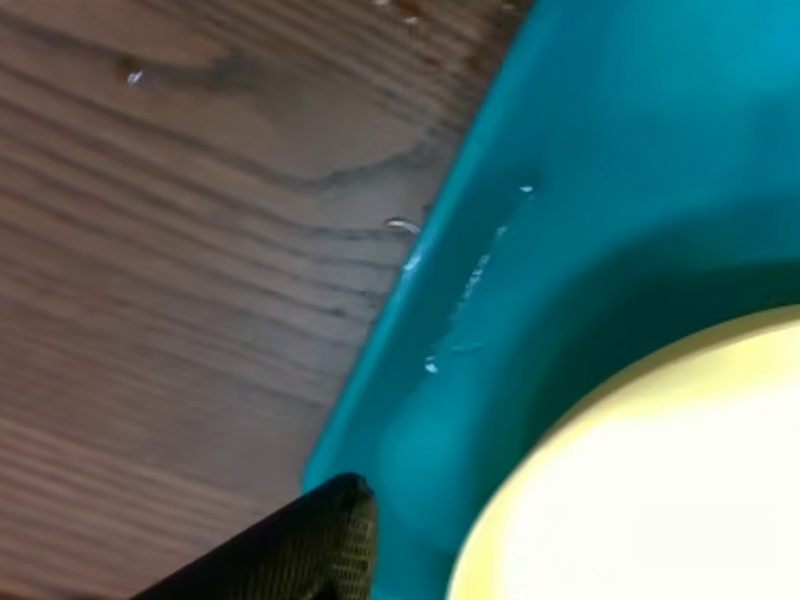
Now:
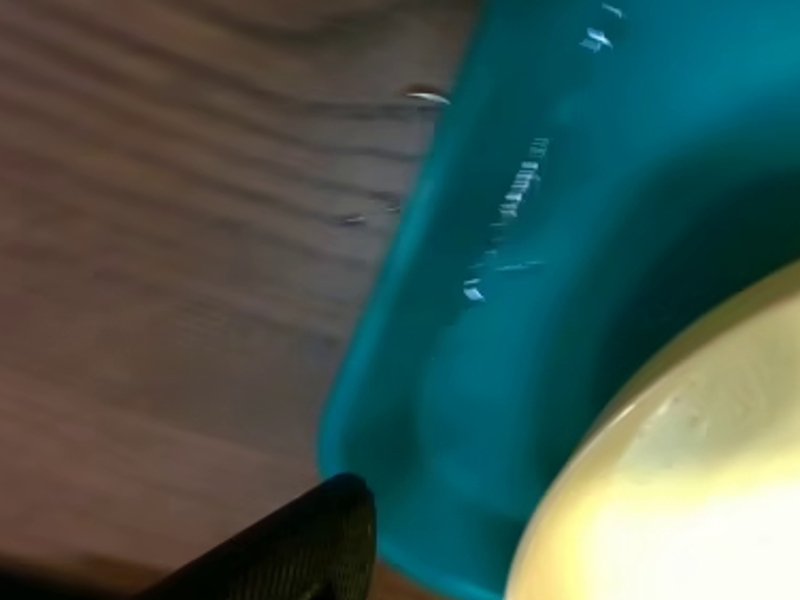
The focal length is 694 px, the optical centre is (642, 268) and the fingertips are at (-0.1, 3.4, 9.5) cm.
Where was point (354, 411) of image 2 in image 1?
[332, 459]
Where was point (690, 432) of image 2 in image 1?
[589, 473]
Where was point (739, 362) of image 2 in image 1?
[630, 415]
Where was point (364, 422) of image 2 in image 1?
[340, 468]
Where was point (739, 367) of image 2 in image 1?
[629, 418]
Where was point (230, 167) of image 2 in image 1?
[251, 271]
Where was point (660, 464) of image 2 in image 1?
[567, 502]
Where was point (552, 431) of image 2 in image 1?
[486, 477]
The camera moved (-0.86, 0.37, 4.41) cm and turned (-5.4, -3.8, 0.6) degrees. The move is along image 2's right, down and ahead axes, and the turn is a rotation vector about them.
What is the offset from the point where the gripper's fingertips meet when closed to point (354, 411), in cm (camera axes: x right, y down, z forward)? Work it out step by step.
In image 1: (332, 459)
Lens distortion: small
Corrected for the turn = (332, 459) rotated by (5.4, 3.8, -0.6) degrees = (393, 389)
Shift in x = 393 - 354 = 39 px
Pixels from centre = 393 - 642 = -249 px
Depth = (focal length · move right - pixels from centre · move ahead) / shift = (694 · (-0.86) - (-249) · 4.41) / 39 = (-596.84 - (-1098.09)) / 39 = 501.25 / 39 = 12.9 cm
Right of the camera = (x - centre x) · depth / focal length = (354 - 642) · 12.9 / 694 = -5.4 cm
Down from the camera = (y - centre y) · depth / focal length = (411 - 268) · 12.9 / 694 = 2.7 cm
Offset = (right, down, depth) - fingertips = (-5.4, 2.7, 12.9) - (-0.1, 3.4, 9.5) = (-5.3, -0.7, 3.4) cm
Between the fingers? no
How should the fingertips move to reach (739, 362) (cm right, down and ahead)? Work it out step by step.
In image 1: (630, 415)
Lens distortion: small
Corrected for the turn = (630, 415) rotated by (5.4, 3.8, -0.6) degrees = (677, 348)
Shift in x = 677 - 739 = -62 px
Pixels from centre = 677 - 642 = 35 px
Depth = (focal length · move right - pixels from centre · move ahead) / shift = (694 · (-0.86) - 35 · 4.41) / (-62) = (-596.84 - 154.35) / (-62) = -751.19 / (-62) = 12.1 cm
Right of the camera = (x - centre x) · depth / focal length = (739 - 642) · 12.1 / 694 = 1.7 cm
Down from the camera = (y - centre y) · depth / focal length = (362 - 268) · 12.1 / 694 = 1.6 cm
Offset = (right, down, depth) - fingertips = (1.7, 1.6, 12.1) - (-0.1, 3.4, 9.5) = (1.8, -1.8, 2.6) cm
Between the fingers? no
